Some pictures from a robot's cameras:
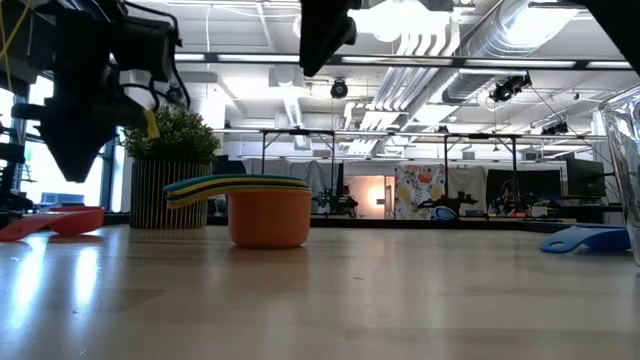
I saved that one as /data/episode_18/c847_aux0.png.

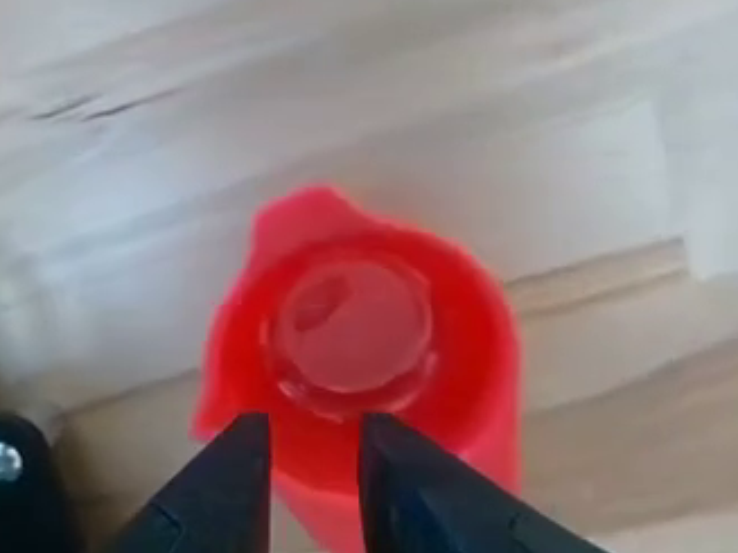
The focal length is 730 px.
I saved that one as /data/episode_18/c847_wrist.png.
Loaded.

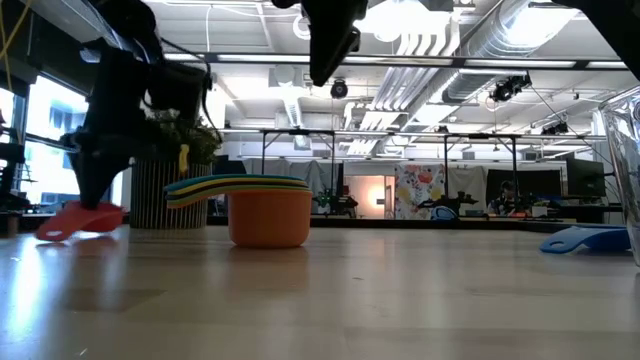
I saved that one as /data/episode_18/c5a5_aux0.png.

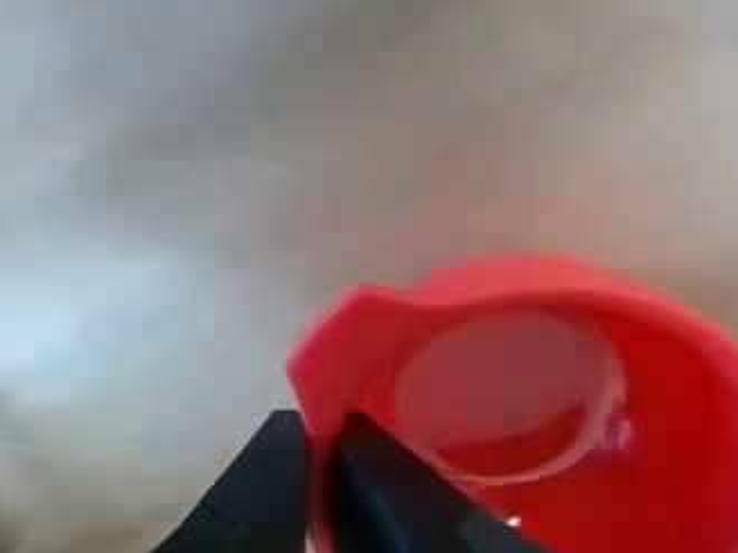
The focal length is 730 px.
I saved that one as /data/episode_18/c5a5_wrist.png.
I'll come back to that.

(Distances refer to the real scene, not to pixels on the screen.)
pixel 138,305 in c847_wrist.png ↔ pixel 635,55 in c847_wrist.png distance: 0.123 m
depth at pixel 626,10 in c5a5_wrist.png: 0.105 m
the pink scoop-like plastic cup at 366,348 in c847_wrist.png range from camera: 0.160 m
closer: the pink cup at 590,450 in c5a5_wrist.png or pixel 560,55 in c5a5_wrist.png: Pixel 560,55 in c5a5_wrist.png
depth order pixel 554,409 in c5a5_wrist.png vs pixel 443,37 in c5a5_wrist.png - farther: Pixel 554,409 in c5a5_wrist.png
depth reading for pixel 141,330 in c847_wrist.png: 0.173 m
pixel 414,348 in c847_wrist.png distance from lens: 0.160 m
